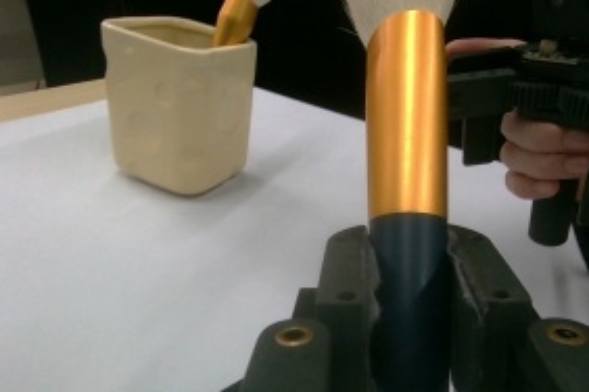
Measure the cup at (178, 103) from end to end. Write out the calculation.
True size ≈ 13.5 cm
Opposite edges: (178, 19), (178, 192)
Size in pixels = 192 - 19 = 173 px
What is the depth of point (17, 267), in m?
0.24
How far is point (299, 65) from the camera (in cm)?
99.2
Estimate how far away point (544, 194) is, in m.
0.24
